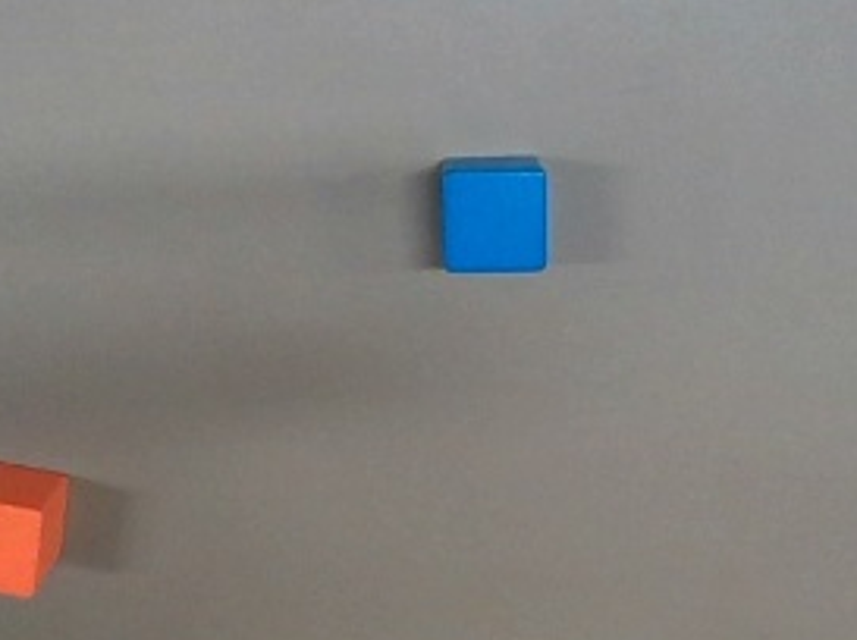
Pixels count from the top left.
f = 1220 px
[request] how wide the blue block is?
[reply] 0.049 m
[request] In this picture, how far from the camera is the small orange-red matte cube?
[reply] 0.616 m
